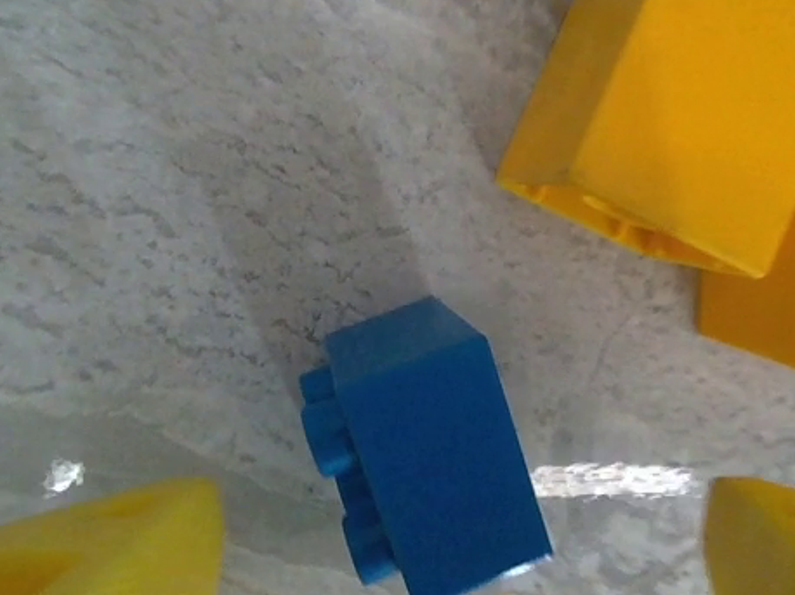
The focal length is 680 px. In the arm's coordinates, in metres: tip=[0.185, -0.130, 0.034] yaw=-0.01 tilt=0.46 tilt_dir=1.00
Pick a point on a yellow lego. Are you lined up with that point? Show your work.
Yellow lego: pixel (705, 58)
Spot straight below the gripper: (462, 515)
Error right in the image: about 0.029 m
Error up in the image: about 0.060 m
Image right, in the arm's axes = (cos(yaw), sin(yaw)) = (cos(-0.01), sin(-0.01)) = (1.000, -0.010)
Image up, in the arm's axes = (-sin(yaw), cos(yaw)) = (0.010, 1.000)
Move = error right * image right + error up * image up = 0.029 * (1.000, -0.010) + 0.060 * (0.010, 1.000) = (0.030, 0.060) m
Goal = tip + move = (0.185, -0.130) + (0.030, 0.060) = (0.215, -0.070) m
Distance to move = sqrt(0.030^2 + 0.060^2) = 0.067 m
Lined up (within 0.02 m)? 0.067 >= 0.02, so no
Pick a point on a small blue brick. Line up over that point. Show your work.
Small blue brick: pixel (407, 422)
Spot straight below the gripper: (462, 515)
Error right in the image: about -0.009 m
Error up in the image: about 0.016 m
Image right, in the arm's axes = (cos(yaw), sin(yaw)) = (cos(-0.01), sin(-0.01)) = (1.000, -0.010)
Image up, in the arm's axes = (-sin(yaw), cos(yaw)) = (0.010, 1.000)
Move = error right * image right + error up * image up = -0.009 * (1.000, -0.010) + 0.016 * (0.010, 1.000) = (-0.009, 0.016) m
Goal = tip + move = (0.185, -0.130) + (-0.009, 0.016) = (0.176, -0.114) m
Distance to move = sqrt((-0.009)^2 + 0.016^2) = 0.018 m
Lined up already (within 0.02 m)? 0.018 < 0.02, so yes
